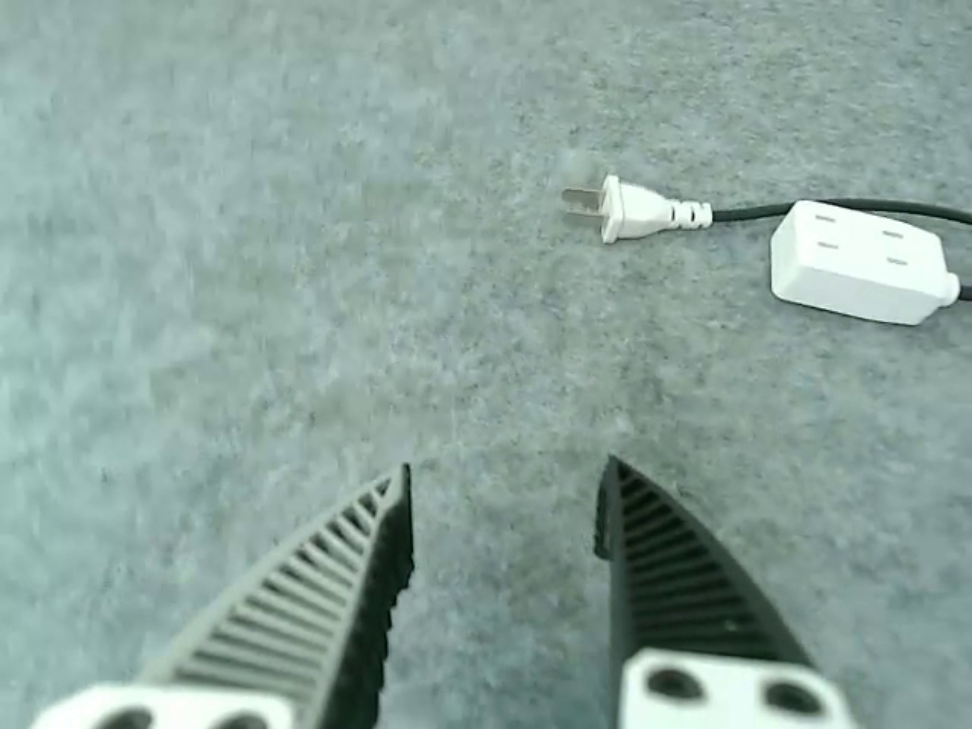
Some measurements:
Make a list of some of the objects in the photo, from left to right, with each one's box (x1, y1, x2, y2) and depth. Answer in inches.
white power plug: [562, 175, 712, 245]; 9.2 in
white power strip: [563, 175, 972, 325]; 8.3 in
white power plug: [772, 200, 960, 325]; 8.3 in

